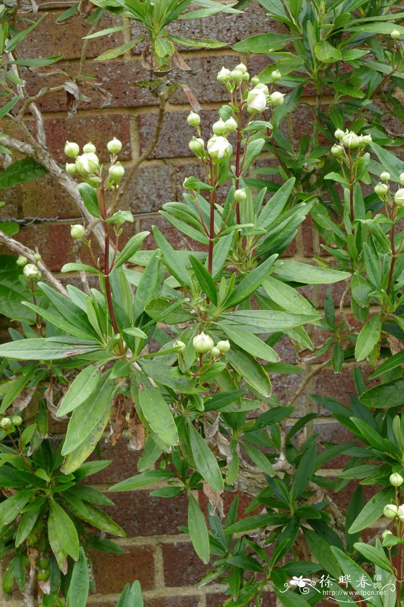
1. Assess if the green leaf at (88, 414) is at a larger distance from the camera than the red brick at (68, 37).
No.
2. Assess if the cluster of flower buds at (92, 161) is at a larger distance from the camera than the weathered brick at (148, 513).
No.
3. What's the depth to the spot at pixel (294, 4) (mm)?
1551 mm, roughly.
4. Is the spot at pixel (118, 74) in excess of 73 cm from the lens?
Yes.
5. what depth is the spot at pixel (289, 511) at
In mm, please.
Looks like 1604 mm.
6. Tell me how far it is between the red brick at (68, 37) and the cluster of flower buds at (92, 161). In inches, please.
Around 29.6 in.
